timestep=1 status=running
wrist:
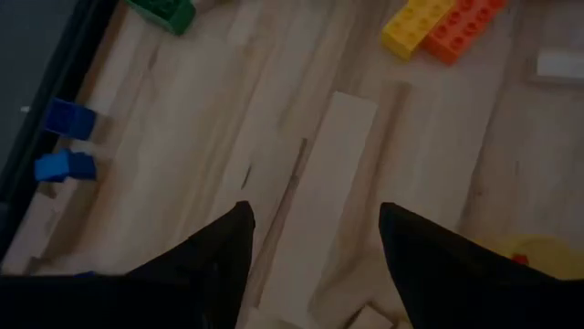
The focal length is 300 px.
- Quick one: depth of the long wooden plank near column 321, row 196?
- 0.259 metres
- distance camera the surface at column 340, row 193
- 0.258 metres
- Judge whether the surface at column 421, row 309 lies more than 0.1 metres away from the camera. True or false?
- false
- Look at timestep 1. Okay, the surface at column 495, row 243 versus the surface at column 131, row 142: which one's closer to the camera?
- the surface at column 495, row 243
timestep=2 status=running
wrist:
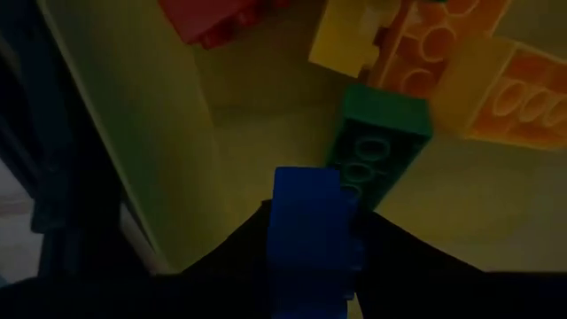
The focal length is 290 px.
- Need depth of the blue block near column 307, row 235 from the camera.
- 0.078 metres
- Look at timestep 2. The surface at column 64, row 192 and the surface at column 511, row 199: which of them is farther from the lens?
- the surface at column 511, row 199
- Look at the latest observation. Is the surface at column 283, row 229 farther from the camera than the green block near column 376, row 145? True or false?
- false
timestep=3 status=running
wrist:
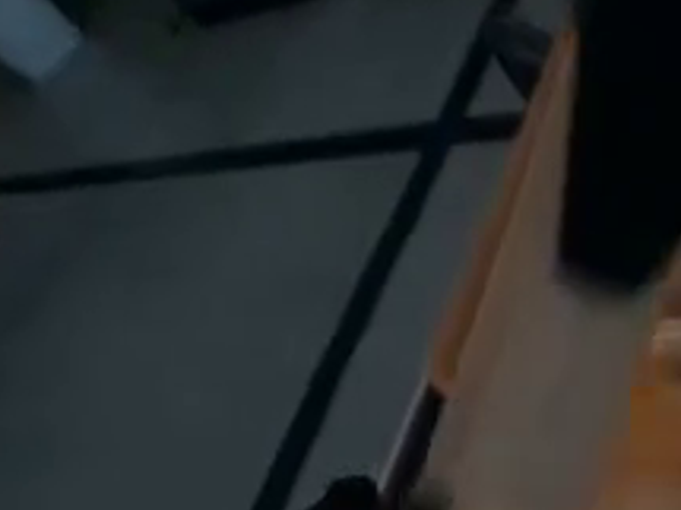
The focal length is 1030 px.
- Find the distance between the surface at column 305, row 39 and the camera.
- 2.641 metres
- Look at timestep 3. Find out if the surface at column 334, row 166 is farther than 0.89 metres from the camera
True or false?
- true
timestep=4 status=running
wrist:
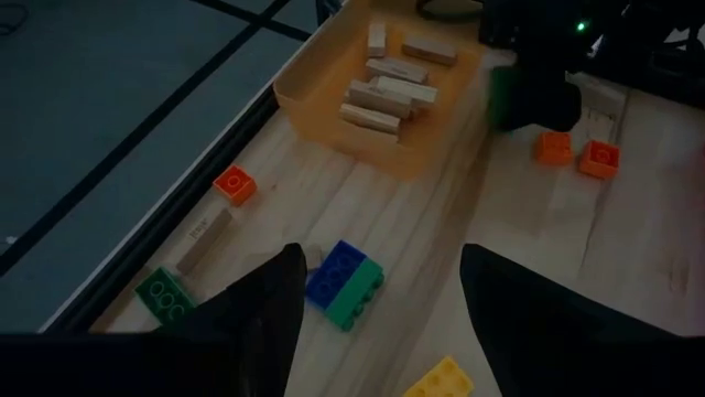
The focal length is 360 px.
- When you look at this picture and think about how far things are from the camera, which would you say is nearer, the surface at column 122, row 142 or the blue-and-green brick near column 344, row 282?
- the blue-and-green brick near column 344, row 282
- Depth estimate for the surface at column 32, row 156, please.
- 1.464 metres
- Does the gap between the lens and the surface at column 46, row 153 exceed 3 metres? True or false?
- false
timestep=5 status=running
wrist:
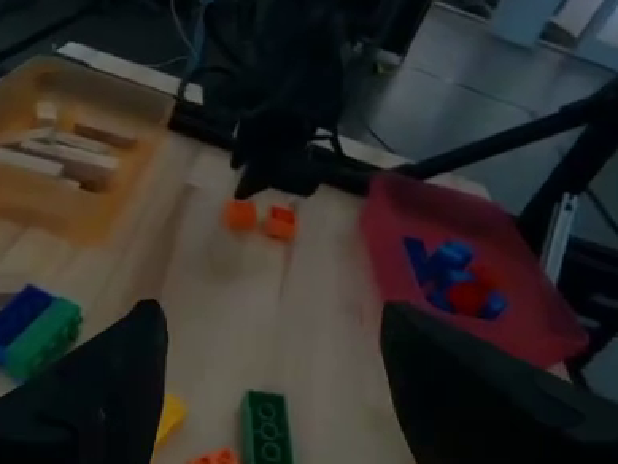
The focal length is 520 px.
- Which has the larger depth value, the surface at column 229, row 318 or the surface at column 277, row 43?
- the surface at column 229, row 318
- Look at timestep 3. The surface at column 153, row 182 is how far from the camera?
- 2.664 metres
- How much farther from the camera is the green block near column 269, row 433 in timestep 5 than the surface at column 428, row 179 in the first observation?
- 0.127 metres
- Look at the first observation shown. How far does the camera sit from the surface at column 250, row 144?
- 0.274 metres
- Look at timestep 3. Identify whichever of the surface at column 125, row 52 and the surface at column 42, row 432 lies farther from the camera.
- the surface at column 125, row 52
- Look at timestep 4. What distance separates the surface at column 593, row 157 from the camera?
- 0.396 metres
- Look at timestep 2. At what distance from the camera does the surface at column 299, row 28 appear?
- 0.120 metres
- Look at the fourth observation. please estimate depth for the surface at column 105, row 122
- 1.534 metres
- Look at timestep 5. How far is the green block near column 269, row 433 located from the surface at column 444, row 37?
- 5.120 metres
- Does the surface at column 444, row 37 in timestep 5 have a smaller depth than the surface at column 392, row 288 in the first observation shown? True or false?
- false
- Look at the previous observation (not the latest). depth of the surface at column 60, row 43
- 1.785 metres
